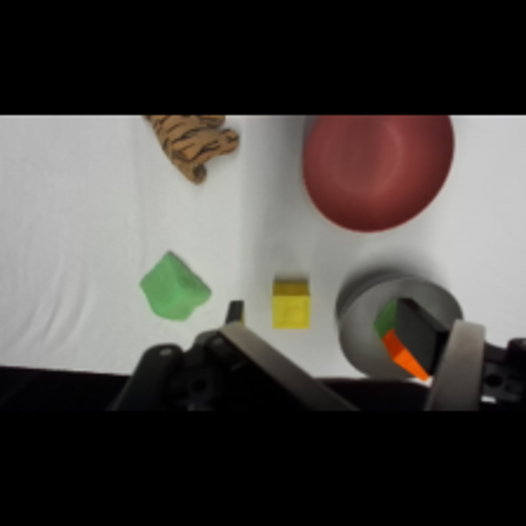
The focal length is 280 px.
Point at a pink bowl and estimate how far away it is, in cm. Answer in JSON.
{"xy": [362, 172], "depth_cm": 39.4}
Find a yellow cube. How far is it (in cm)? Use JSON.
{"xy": [292, 301], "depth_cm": 42.1}
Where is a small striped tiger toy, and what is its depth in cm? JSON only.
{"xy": [189, 142], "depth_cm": 33.0}
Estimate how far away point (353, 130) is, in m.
0.377
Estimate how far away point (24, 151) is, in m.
0.411
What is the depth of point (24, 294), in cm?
49.5
